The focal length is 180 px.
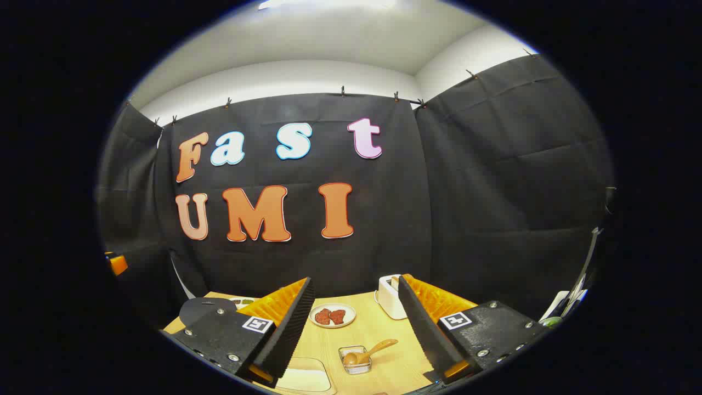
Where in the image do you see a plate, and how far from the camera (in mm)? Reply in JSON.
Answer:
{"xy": [332, 315], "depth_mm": 585}

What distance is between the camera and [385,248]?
2.968 feet

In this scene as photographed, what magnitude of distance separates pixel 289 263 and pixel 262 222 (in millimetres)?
264

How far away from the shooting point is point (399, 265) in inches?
36.05

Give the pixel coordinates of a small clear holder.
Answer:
(354, 359)

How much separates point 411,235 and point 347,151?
2.054 ft

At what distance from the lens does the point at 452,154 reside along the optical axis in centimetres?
80.9

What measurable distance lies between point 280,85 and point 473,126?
3.889 feet

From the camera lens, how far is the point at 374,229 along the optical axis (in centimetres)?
89.8

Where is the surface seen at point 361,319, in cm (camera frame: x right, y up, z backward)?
(3.4, -54.0, -56.6)

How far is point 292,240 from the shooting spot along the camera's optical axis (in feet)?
2.654

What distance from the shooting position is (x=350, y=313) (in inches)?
23.72

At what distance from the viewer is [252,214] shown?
760mm

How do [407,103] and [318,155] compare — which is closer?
[318,155]

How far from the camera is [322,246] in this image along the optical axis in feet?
2.760

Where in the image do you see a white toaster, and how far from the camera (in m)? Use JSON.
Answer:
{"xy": [390, 297], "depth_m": 0.552}

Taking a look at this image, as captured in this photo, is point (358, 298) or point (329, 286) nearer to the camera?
point (358, 298)

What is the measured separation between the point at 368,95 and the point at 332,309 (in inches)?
53.63

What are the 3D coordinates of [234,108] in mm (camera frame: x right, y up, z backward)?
(-714, 634, -744)

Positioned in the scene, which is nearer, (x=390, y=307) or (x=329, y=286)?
(x=390, y=307)
